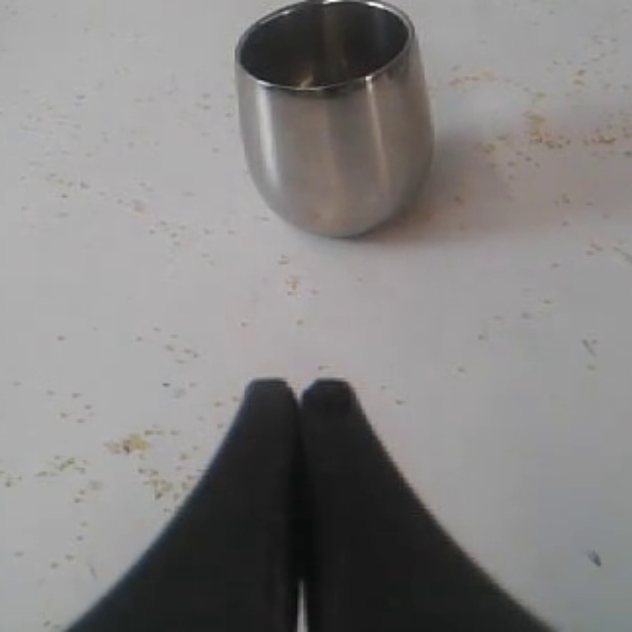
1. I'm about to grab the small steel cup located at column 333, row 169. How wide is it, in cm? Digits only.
7
